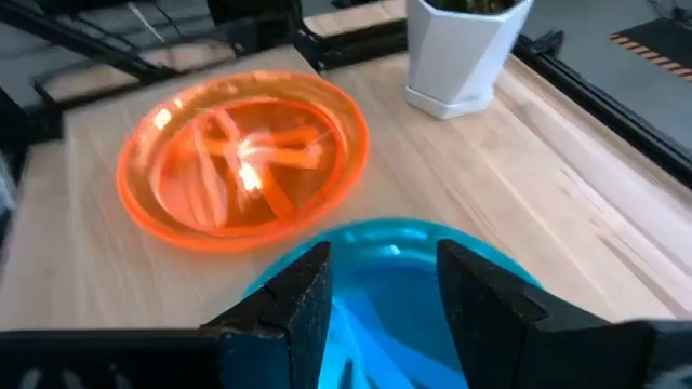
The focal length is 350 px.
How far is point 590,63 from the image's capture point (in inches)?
84.06

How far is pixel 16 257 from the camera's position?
0.367 meters

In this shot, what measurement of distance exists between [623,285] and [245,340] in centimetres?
40.0

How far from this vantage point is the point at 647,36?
7.535 feet

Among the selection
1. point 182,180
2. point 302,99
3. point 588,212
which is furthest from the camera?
point 588,212

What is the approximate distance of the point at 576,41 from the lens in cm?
228.9

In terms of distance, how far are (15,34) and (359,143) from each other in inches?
17.67

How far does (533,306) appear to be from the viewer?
65 millimetres

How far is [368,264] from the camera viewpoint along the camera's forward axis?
0.584 feet

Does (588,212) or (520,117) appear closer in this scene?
(588,212)

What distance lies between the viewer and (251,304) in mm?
66

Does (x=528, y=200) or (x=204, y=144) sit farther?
(x=528, y=200)

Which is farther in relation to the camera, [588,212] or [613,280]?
[588,212]

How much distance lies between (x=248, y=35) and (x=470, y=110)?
1.118ft

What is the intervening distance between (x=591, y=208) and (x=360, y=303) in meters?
0.340

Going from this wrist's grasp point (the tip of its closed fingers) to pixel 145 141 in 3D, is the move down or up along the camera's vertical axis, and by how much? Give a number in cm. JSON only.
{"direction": "up", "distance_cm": 5.5}

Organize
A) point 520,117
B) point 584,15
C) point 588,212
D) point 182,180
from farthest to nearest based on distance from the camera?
1. point 584,15
2. point 520,117
3. point 588,212
4. point 182,180

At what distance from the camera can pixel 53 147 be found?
471 millimetres

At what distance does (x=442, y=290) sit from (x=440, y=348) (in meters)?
0.078

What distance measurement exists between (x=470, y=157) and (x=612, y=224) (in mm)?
166

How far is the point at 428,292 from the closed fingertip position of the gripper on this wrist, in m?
0.079

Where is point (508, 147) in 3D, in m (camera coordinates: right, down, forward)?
(0.199, -0.061, 0.448)

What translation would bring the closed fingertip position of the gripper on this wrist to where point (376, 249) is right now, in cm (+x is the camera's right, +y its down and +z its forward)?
(0.2, 0.9, 7.1)

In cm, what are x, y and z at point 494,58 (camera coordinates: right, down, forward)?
(17.0, -16.3, 41.9)

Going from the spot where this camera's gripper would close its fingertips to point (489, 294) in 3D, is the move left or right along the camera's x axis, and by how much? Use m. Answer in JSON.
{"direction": "right", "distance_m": 0.017}

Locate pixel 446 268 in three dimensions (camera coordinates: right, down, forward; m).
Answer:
(0.025, 0.020, 0.095)

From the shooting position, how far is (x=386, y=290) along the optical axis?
176 millimetres
